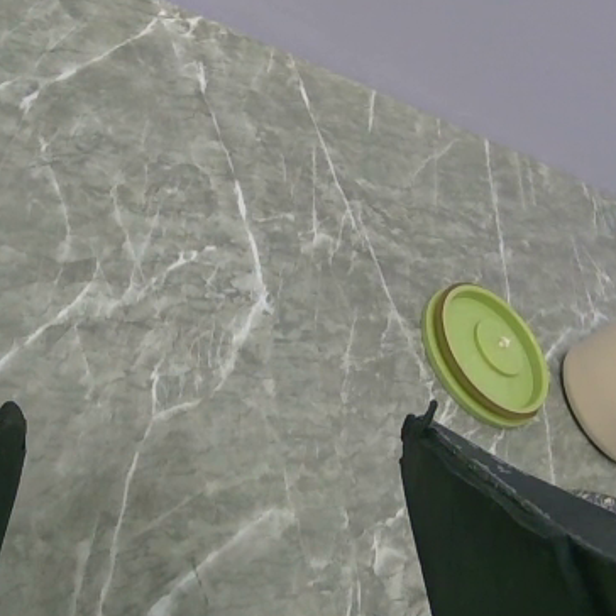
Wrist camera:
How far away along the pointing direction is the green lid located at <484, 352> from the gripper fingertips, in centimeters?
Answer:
22.2
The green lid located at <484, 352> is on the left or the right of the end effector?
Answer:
right
